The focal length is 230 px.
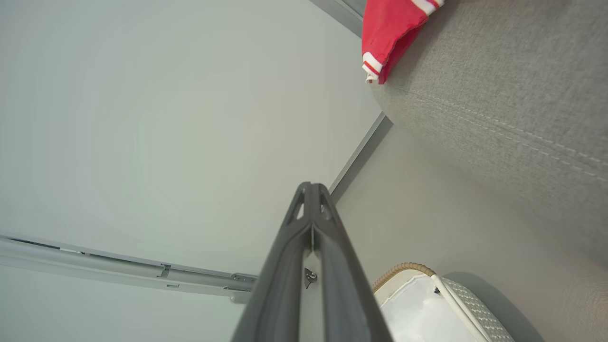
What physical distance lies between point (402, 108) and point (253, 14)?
0.451 metres

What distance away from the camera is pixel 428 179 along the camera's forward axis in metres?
0.620

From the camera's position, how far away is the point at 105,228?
2.527 feet

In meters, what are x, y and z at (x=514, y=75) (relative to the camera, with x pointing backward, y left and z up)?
(-0.163, -0.154, 0.084)

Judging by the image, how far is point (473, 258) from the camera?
46.6cm

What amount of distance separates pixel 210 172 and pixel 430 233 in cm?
65.1

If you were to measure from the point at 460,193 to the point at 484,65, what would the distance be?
422mm

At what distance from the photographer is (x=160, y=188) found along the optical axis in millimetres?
733

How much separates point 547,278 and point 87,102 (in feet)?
3.363

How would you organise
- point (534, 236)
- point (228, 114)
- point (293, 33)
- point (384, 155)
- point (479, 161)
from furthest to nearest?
point (384, 155)
point (228, 114)
point (293, 33)
point (534, 236)
point (479, 161)

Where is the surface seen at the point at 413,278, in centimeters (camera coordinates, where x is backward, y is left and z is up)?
(-42.7, -20.1, -16.4)

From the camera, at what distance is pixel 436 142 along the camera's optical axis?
276 mm

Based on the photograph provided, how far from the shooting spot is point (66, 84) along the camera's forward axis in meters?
0.525

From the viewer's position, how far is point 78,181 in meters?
0.660

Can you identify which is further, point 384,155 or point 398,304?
point 384,155

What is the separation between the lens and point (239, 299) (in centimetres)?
89.7

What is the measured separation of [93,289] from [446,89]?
3.292ft

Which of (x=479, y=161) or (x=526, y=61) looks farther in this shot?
(x=479, y=161)

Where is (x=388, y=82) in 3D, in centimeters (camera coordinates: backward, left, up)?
(-32.2, -11.6, 14.9)

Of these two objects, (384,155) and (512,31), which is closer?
(512,31)

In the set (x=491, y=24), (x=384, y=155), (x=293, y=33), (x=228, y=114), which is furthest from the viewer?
(x=384, y=155)

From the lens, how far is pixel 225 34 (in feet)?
1.791

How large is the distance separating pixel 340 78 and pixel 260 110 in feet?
0.792
